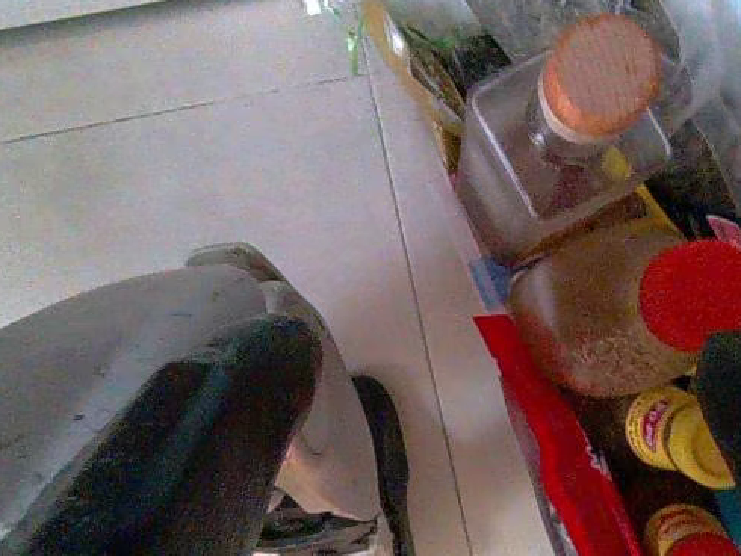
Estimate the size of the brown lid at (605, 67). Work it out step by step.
Physical span ≈ 3.0 cm
Edge pixels: (564, 124), (637, 26)
Span in the image = √((637 − 564)² + (124 − 26)²) = 122 px
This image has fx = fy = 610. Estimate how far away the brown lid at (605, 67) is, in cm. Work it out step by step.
Distance from the camera = focal length × physical span ÷ span in the image = 610 × 3.0 ÷ 122 = 15.0 cm
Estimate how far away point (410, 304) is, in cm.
59.7
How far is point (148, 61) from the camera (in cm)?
60.1
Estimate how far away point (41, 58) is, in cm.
59.8
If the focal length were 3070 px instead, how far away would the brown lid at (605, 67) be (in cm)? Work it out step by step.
Distance from the camera = focal length × physical span ÷ span in the image = 3070 × 3.0 ÷ 122 = 75.5 cm
